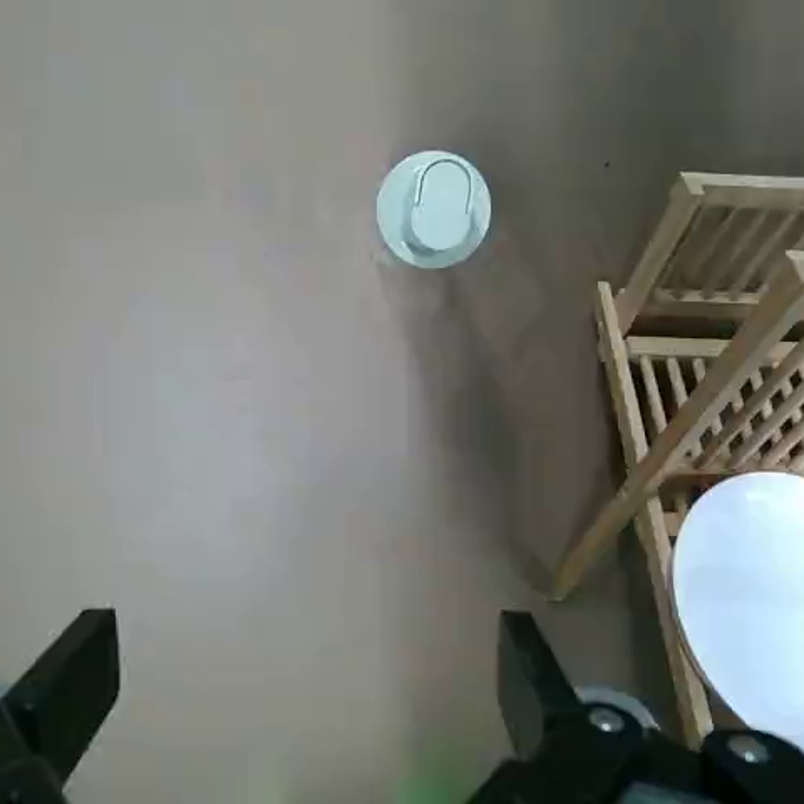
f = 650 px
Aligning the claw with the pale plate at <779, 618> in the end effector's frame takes 29.2 centimeters right and 12.1 centimeters down.
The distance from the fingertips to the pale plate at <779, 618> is 41.2 centimeters.
